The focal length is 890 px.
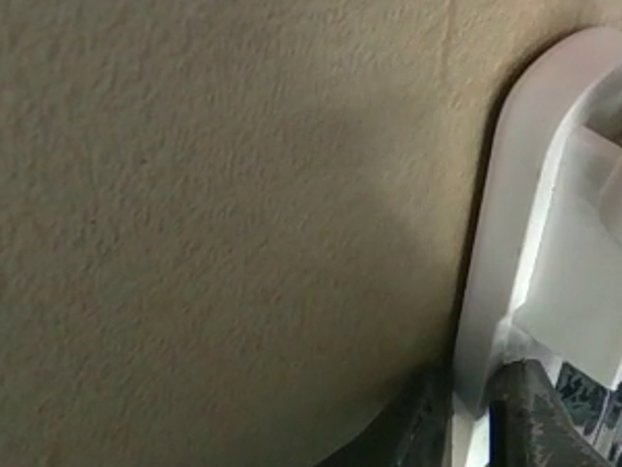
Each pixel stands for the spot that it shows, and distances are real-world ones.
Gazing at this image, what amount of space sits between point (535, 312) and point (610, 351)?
0.53 inches

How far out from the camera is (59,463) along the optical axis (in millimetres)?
101

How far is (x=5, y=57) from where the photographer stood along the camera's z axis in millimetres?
71

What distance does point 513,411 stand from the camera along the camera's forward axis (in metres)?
0.115

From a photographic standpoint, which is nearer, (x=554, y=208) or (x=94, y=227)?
(x=94, y=227)

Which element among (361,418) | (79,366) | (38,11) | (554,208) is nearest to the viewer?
(38,11)

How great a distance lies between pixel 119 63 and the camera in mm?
77

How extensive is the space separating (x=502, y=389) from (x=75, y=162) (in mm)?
77

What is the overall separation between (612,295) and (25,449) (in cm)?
7.3

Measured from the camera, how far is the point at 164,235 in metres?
0.091

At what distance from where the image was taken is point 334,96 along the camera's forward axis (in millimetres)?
96

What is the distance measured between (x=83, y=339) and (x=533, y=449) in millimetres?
48

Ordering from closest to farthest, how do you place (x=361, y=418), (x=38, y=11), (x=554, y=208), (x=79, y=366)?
1. (x=38, y=11)
2. (x=79, y=366)
3. (x=554, y=208)
4. (x=361, y=418)

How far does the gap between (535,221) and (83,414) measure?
61 mm

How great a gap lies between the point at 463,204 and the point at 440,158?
0.041 ft

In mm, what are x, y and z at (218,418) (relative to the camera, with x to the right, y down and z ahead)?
(-11, 23, 115)

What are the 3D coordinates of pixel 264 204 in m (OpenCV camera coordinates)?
(-0.004, -0.003, 0.098)

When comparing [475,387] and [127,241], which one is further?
[475,387]

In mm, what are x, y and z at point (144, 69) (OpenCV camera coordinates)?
(-13, -14, 79)

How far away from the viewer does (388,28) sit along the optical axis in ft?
0.310

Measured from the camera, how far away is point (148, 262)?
92mm

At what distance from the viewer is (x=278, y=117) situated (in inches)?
3.63

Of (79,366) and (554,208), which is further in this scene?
(554,208)
